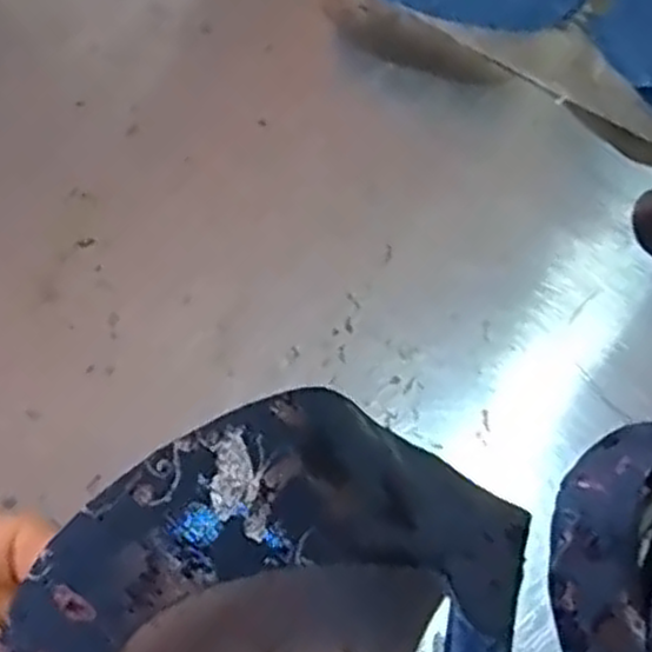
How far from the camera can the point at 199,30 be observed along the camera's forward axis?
18.01 inches

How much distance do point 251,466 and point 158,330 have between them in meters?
0.161

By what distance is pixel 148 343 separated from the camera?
14.58 inches

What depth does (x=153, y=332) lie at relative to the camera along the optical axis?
0.373m

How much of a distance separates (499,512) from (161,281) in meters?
0.176

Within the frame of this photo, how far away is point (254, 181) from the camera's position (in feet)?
1.385

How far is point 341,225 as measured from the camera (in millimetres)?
418

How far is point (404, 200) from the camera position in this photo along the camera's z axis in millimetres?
433

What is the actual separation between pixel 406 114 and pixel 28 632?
1.090 ft

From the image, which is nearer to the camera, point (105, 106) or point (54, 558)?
point (54, 558)

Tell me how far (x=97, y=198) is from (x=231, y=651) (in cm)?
22.4

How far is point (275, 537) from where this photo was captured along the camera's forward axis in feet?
0.722

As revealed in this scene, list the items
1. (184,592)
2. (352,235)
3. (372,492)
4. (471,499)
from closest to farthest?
(184,592) → (372,492) → (471,499) → (352,235)

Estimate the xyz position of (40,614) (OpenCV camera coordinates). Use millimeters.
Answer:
(-68, 68, 211)

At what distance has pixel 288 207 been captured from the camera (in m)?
0.417

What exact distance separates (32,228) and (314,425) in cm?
21.4

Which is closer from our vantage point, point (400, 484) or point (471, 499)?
point (400, 484)

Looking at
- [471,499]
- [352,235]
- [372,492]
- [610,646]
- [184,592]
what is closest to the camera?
[184,592]

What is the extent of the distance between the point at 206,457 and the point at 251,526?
0.067 feet

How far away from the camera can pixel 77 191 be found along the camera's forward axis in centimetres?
40.8

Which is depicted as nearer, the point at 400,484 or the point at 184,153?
the point at 400,484

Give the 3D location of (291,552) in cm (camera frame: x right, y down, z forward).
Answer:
(-0.9, 5.6, 22.1)

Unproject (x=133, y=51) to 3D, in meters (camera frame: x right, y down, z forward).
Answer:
(-0.105, -0.150, 0.455)
